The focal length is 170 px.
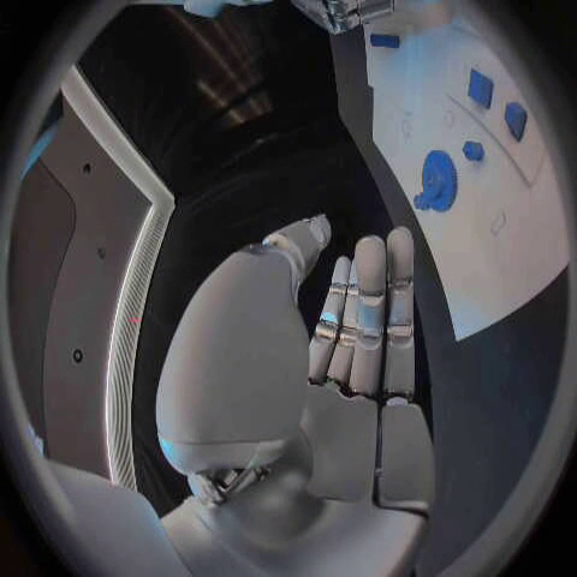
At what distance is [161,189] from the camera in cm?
124.9

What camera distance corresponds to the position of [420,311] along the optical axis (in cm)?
26.8

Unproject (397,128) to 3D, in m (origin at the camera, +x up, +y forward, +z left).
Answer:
(0.224, 0.195, -0.185)

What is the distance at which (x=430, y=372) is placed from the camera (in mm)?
225

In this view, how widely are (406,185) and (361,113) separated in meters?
0.28

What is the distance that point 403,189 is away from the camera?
0.808 ft

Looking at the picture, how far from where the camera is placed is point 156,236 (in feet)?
3.77

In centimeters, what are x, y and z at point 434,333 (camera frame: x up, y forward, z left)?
(-6.2, 21.5, -25.0)

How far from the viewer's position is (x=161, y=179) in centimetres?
126.3

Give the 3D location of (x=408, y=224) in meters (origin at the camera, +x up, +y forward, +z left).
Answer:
(0.105, 0.269, -0.236)

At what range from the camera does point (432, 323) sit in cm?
22.2

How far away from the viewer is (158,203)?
3.937ft

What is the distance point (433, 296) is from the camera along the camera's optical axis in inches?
8.36
